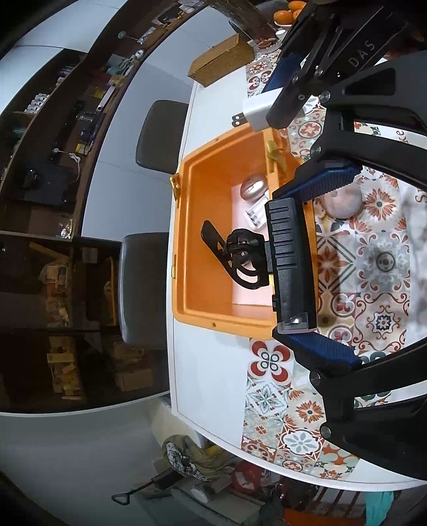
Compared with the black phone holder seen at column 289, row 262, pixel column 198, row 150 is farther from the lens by 21.8 centimeters.
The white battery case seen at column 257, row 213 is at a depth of 37.2 centimeters.
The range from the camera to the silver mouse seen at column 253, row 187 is 35.8 centimeters.
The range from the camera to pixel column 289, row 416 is 30.2 centimeters.
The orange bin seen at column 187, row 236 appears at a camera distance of 33.3 centimeters.
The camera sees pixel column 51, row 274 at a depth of 75.2 centimeters.
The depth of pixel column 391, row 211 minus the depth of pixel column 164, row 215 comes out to -81.9 centimeters.
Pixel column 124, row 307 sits 57.0 centimeters from the camera.
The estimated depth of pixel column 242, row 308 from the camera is 34.4 centimeters.
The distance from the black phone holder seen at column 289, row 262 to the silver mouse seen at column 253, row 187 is 29.9 centimeters.
